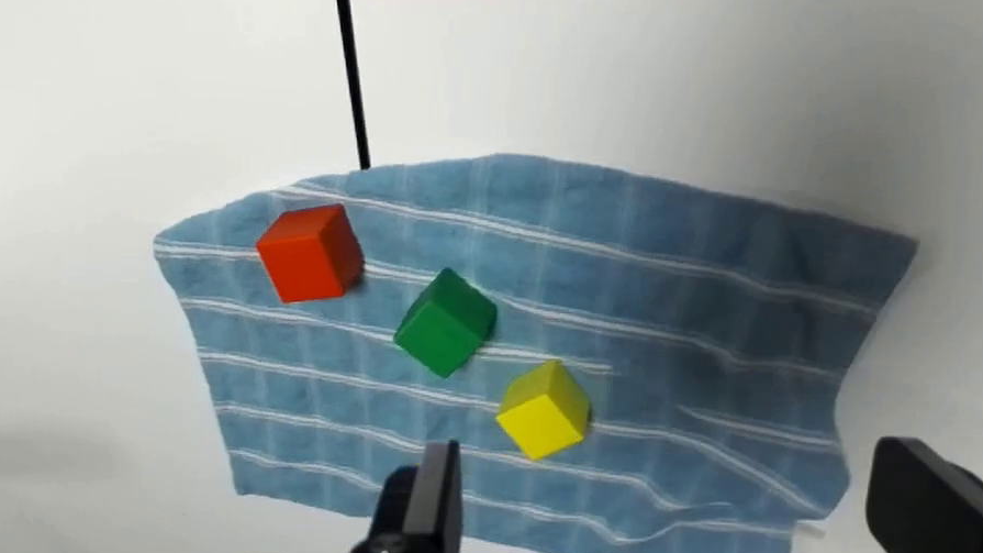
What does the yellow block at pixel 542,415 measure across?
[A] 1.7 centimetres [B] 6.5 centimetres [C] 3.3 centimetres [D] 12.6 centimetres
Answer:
B
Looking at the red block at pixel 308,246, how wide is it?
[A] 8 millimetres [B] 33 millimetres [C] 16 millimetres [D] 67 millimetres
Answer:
D
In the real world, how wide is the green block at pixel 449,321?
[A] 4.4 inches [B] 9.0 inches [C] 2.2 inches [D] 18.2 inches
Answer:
C
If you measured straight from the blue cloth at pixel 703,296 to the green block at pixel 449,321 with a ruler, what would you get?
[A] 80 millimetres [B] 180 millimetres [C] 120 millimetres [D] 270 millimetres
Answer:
B
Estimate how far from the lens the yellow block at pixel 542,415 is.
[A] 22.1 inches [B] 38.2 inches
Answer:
A
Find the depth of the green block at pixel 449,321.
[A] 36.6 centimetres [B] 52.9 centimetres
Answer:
B
